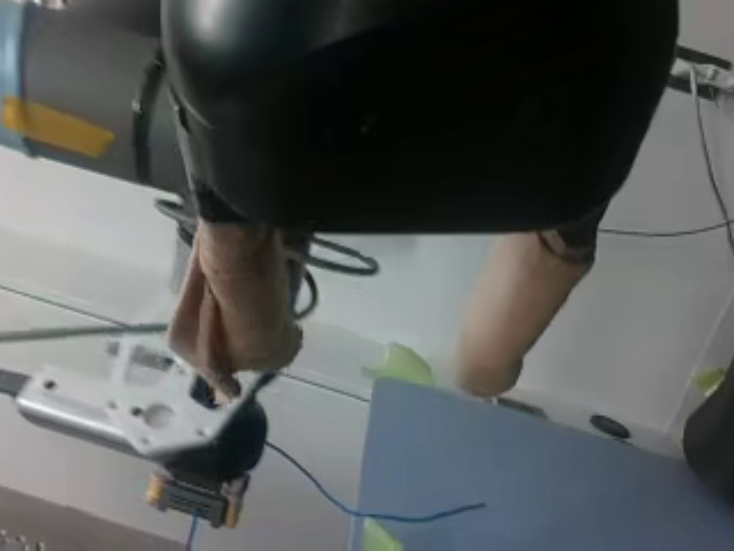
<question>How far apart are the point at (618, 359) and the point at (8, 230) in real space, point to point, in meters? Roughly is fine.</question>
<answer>1.2 m</answer>
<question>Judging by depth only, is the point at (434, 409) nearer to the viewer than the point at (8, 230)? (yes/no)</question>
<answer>Yes</answer>
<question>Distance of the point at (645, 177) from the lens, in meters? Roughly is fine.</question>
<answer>1.2 m</answer>
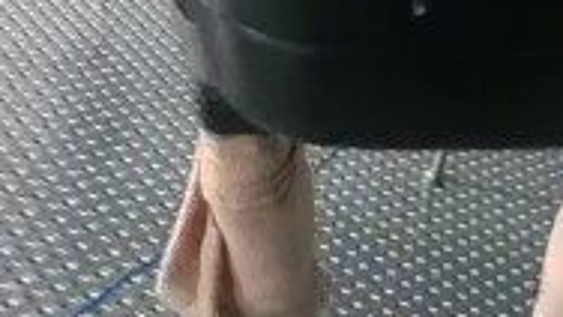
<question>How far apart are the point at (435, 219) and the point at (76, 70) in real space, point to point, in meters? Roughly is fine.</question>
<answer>0.3 m</answer>
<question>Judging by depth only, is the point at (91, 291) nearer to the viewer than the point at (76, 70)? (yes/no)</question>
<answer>Yes</answer>
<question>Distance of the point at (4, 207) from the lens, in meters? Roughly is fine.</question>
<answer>0.6 m</answer>
